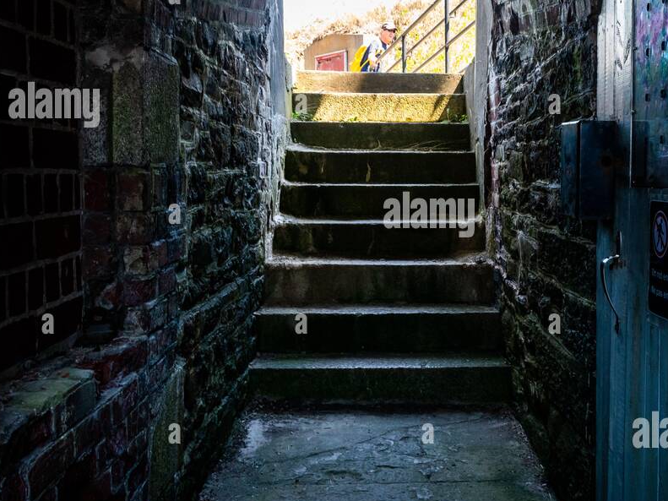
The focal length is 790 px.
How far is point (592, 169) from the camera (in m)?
2.605
